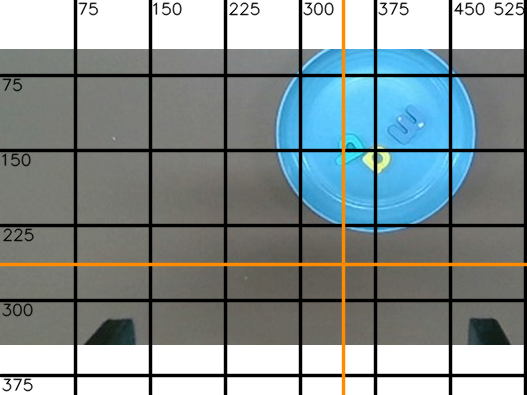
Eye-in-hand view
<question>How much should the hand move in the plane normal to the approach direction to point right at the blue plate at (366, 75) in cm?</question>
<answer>3.7 cm right and 6.9 cm up, roughly.</answer>
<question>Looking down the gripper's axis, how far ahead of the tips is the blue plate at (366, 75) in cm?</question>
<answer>About 41.5 cm along the axis.</answer>
